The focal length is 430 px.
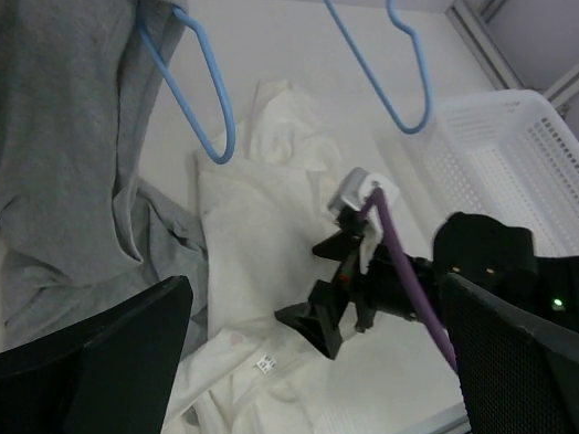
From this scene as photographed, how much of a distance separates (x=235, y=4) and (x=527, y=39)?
607 millimetres

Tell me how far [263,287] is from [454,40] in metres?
0.722

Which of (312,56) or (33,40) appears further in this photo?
(312,56)

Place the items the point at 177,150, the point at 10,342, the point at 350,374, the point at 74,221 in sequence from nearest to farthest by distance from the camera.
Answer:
1. the point at 74,221
2. the point at 10,342
3. the point at 350,374
4. the point at 177,150

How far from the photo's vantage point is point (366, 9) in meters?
0.835

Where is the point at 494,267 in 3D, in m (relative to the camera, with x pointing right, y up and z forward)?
(0.138, -0.034, 0.283)

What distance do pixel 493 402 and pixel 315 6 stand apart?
0.808 metres

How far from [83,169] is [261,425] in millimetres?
276

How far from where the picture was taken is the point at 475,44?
34.84 inches

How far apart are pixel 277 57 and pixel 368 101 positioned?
163mm

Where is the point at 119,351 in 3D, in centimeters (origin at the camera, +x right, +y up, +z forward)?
(-3.8, -3.1, 9.8)

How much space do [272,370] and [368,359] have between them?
13.5 cm

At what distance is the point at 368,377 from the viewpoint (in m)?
0.494

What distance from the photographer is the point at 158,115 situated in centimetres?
57.1

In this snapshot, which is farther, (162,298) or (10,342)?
(10,342)

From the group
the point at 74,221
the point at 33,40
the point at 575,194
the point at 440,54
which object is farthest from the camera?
the point at 440,54

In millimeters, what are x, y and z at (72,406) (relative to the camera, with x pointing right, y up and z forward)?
(-40, -35, 80)

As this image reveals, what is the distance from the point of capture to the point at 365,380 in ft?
1.612

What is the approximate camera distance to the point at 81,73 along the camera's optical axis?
0.294 metres

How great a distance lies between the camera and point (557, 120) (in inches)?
26.94

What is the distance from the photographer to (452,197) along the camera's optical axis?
0.624 meters

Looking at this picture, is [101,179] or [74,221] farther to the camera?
[74,221]

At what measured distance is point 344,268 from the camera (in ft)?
1.186
